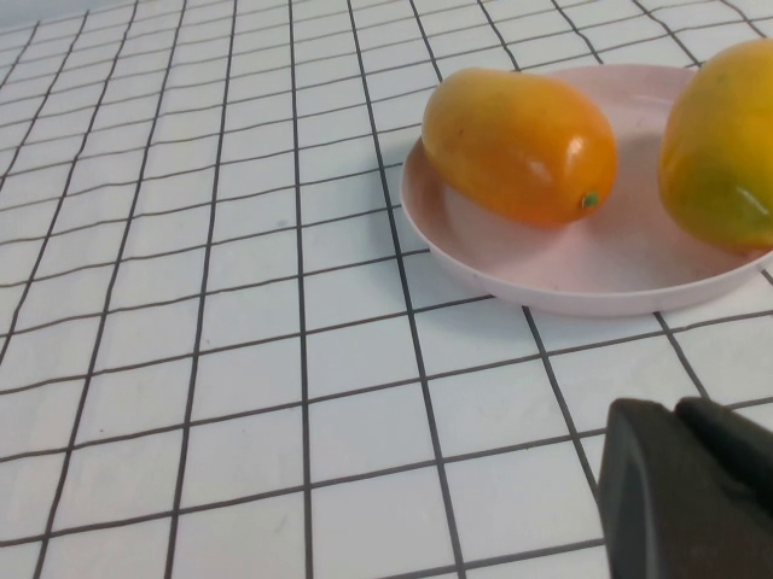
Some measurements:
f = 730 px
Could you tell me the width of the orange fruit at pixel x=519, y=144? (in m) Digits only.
0.063
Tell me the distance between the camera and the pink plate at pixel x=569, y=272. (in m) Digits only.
0.307
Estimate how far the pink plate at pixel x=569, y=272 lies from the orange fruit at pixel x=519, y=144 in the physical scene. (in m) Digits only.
0.057
